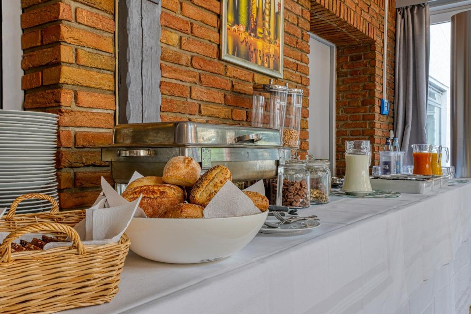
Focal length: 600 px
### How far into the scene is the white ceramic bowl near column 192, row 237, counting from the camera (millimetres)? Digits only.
1254

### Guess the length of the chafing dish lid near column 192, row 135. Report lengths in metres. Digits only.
0.541

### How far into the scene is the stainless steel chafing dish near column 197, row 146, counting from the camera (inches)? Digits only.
72.7

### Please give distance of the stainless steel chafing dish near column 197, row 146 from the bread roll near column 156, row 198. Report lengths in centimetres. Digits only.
52.4

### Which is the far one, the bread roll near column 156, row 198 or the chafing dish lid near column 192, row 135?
chafing dish lid

